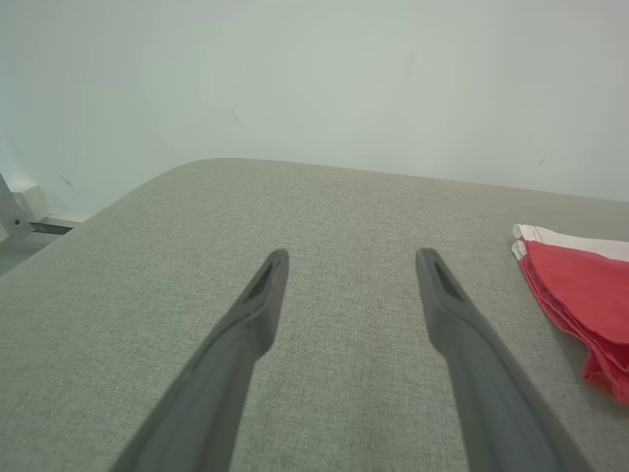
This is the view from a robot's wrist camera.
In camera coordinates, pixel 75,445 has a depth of 166 millimetres.
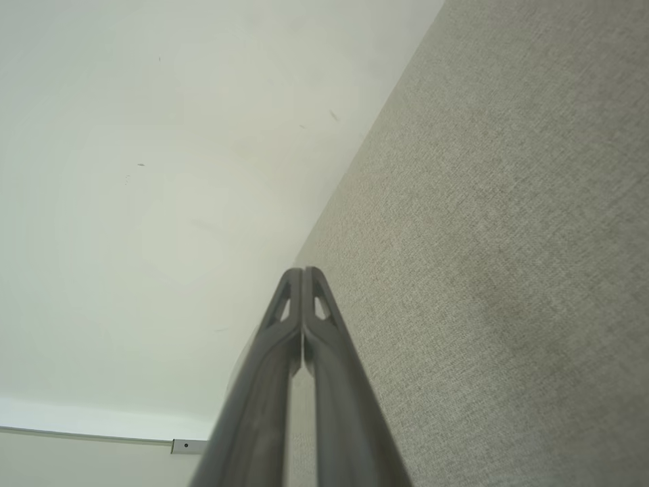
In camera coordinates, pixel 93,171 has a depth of 509 millimetres.
